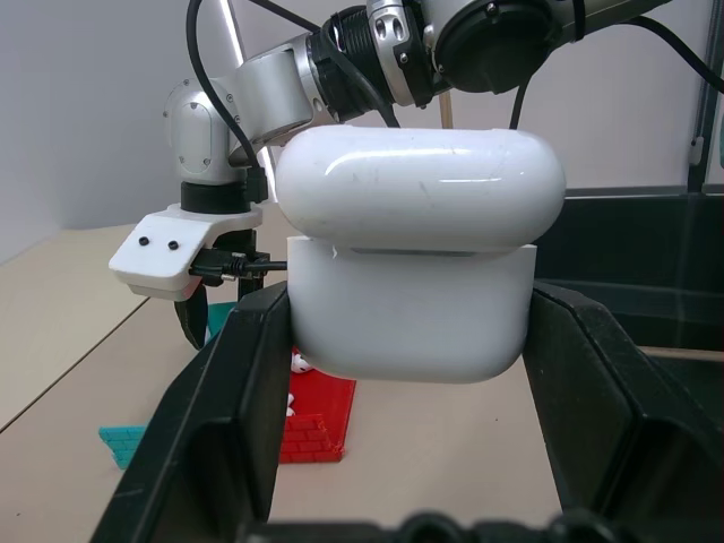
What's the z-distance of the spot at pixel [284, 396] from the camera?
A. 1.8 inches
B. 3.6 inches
B
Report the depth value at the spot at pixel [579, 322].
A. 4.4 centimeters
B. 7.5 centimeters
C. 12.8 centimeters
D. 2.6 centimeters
B
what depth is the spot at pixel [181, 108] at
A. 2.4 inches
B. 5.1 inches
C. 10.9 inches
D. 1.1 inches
C
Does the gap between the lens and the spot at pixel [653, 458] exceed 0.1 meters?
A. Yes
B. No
B
